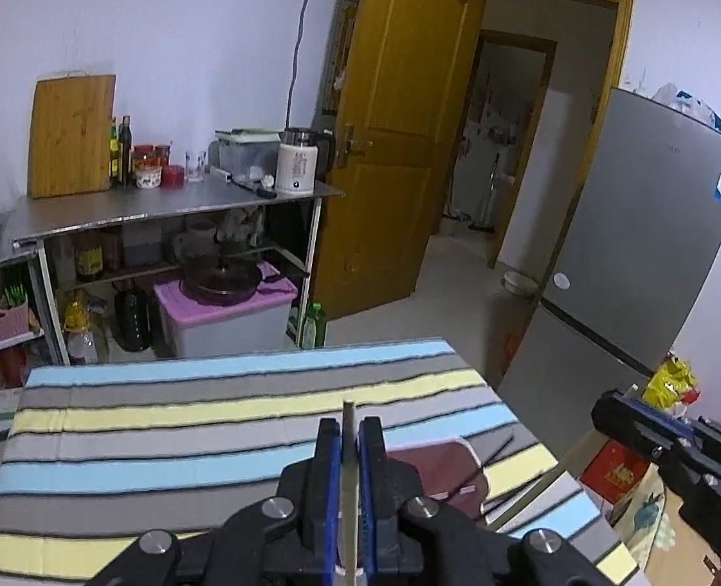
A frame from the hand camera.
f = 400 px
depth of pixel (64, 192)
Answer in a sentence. Its depth is about 43.3 in.
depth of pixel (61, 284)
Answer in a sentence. Its depth is about 44.9 in.
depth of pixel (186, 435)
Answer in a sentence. Its depth is about 17.3 in.
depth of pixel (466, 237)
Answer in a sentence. Its depth is about 150.3 in.
